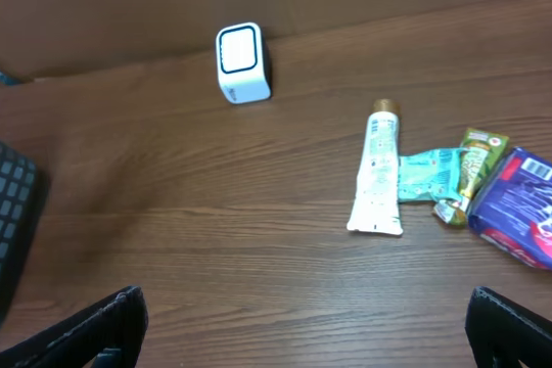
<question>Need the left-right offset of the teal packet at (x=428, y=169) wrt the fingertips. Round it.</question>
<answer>7 in right</answer>
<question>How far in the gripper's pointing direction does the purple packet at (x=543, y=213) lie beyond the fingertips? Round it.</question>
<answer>~11 in</answer>
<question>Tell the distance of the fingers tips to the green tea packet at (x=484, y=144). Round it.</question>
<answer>~17 in</answer>
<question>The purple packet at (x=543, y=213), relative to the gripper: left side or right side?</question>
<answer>Right</answer>
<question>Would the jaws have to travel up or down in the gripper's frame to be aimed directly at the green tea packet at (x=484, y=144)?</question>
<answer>Down</answer>
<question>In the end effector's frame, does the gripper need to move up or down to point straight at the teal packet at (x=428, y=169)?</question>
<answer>Down</answer>
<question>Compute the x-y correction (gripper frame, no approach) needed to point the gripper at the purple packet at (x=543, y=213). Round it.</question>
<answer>11 in right, 5 in down</answer>
